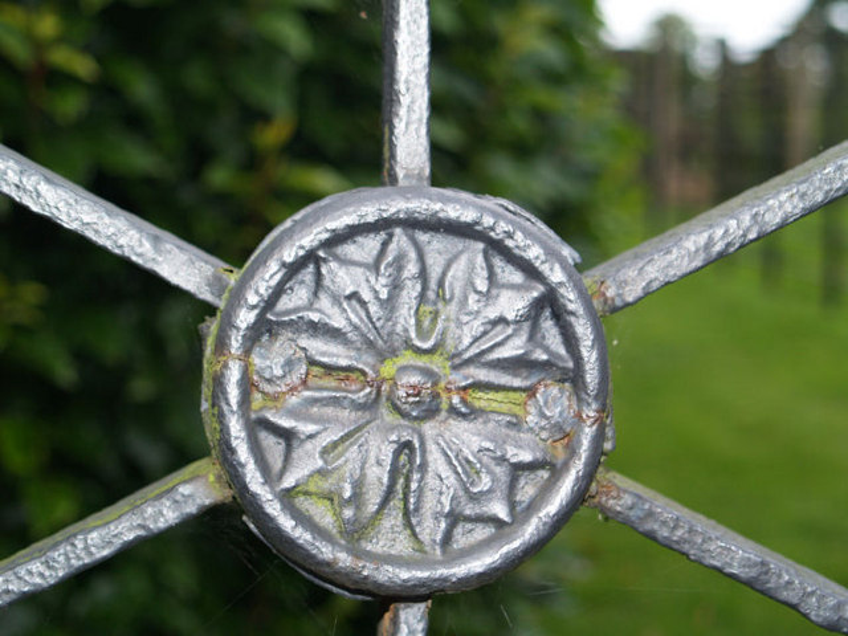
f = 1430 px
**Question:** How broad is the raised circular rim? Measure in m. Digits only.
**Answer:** 0.109

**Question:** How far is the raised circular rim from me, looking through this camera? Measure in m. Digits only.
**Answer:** 0.380

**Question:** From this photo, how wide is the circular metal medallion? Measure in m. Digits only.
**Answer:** 0.111

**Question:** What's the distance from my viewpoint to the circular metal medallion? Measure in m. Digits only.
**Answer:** 0.381

